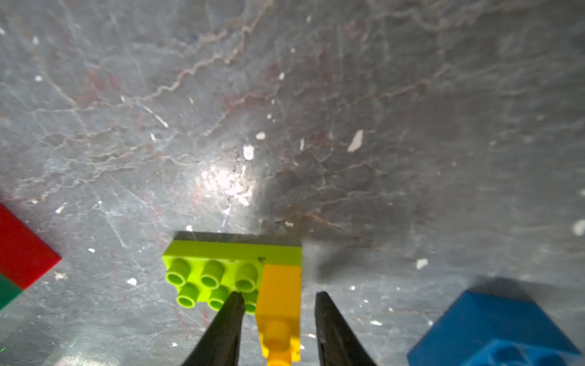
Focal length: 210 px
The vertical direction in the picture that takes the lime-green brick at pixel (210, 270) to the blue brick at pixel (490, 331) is down.
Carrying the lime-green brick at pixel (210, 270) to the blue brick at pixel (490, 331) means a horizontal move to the right in the frame.
